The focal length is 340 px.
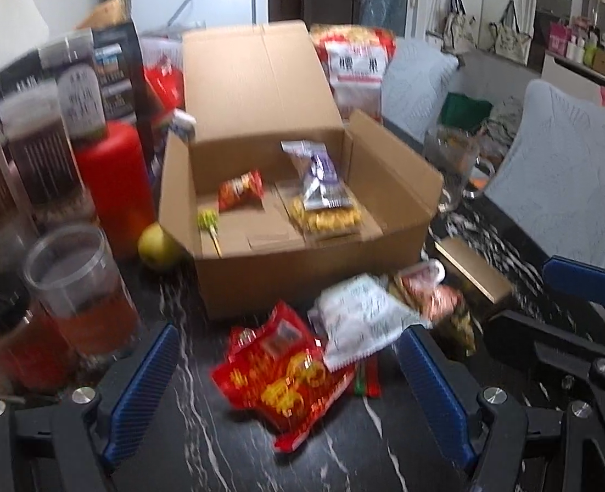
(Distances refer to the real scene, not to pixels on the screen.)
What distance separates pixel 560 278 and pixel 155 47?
0.705 m

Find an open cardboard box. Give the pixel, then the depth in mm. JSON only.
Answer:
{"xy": [304, 248], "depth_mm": 285}

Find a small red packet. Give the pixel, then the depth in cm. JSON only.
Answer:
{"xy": [241, 190], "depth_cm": 44.7}

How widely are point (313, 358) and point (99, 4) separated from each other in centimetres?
123.6

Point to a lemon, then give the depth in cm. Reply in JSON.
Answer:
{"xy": [158, 245], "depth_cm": 34.0}

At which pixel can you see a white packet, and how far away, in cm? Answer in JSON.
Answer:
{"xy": [364, 319], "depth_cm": 25.7}

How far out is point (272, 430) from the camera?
0.799 feet

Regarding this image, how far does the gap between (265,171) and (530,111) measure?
700mm

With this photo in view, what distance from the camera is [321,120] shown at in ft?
1.583

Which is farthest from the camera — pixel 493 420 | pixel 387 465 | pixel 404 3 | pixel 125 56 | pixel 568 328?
pixel 404 3

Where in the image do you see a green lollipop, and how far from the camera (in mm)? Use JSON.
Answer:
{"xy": [208, 221], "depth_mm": 414}

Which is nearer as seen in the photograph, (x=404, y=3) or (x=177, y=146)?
(x=177, y=146)

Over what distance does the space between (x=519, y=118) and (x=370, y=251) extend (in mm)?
2116

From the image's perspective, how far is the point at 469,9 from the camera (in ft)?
5.501

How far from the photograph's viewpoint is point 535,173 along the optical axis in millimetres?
675

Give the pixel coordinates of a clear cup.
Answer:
(79, 292)

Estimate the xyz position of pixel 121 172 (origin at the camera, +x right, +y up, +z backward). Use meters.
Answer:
(-0.190, 0.077, -0.312)

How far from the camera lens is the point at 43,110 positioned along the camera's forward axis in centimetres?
19.4

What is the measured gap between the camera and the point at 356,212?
1.384ft

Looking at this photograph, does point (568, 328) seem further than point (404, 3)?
No

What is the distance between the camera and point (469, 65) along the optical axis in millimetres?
1956

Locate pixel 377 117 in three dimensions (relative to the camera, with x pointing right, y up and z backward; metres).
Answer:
(0.151, 0.253, -0.627)

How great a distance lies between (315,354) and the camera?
25.7cm
